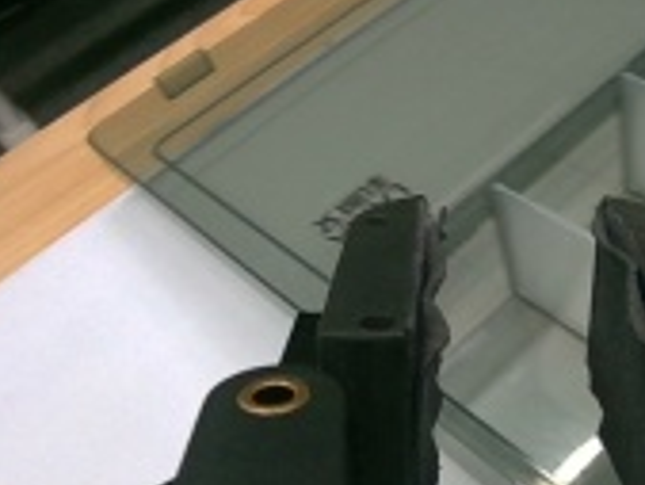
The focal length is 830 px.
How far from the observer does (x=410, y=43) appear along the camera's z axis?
0.311 meters

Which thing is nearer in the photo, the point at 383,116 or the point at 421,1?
the point at 383,116

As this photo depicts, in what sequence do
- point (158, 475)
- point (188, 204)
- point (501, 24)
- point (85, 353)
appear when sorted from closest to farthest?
point (158, 475), point (85, 353), point (188, 204), point (501, 24)

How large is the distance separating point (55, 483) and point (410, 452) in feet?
0.559

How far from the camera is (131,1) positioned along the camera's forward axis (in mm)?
1895

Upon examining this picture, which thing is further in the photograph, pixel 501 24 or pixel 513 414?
pixel 501 24

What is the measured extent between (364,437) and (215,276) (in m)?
0.185

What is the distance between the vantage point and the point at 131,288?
27.0 cm

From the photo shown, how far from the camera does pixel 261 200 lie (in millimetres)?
272

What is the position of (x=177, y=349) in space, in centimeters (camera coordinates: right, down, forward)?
(-4.1, 3.1, 24.7)

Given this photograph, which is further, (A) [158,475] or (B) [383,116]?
(B) [383,116]

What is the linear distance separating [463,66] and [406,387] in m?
0.229

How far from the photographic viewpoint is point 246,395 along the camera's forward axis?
0.076 meters

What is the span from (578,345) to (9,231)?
0.232 m

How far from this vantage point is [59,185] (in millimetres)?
354

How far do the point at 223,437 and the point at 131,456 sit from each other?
0.165 meters

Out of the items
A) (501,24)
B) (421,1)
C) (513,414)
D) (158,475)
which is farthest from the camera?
(421,1)

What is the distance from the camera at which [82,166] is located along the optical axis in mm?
359

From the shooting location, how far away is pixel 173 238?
0.281 metres

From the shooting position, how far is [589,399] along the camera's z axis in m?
0.191

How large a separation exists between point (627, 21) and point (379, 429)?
0.811 feet

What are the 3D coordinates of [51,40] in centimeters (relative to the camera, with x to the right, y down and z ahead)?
(-55.1, -41.6, 187.1)

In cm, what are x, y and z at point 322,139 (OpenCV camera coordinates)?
(0.1, -3.4, 28.6)
